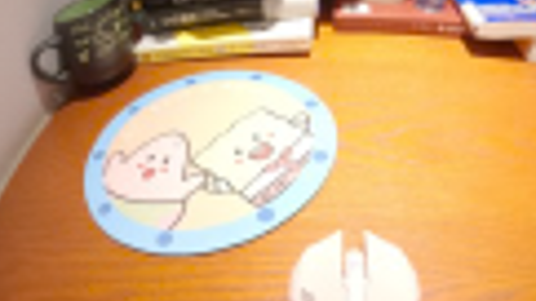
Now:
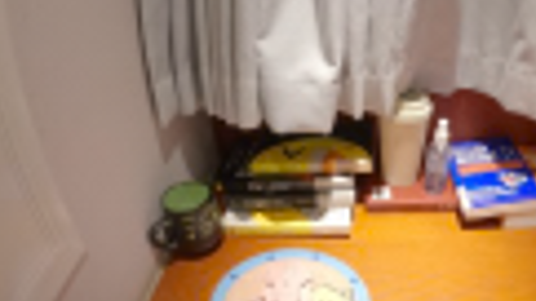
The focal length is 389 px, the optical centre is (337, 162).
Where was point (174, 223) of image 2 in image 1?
[63, 40]
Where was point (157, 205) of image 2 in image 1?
[48, 25]
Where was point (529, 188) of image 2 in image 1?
out of view
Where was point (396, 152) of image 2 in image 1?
out of view
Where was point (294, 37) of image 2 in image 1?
out of view
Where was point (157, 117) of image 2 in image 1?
out of view
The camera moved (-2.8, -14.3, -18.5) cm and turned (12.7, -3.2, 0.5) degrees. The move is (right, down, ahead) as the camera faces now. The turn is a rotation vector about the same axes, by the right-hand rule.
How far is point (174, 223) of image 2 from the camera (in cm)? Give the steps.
Match in image 1: (63, 40)
Lens distortion: too large to triangulate
Depth by eye ≈ 53.8 cm
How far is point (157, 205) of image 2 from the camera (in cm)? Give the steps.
Match in image 1: (48, 25)
Lens distortion: too large to triangulate
Depth by eye ≈ 55.5 cm
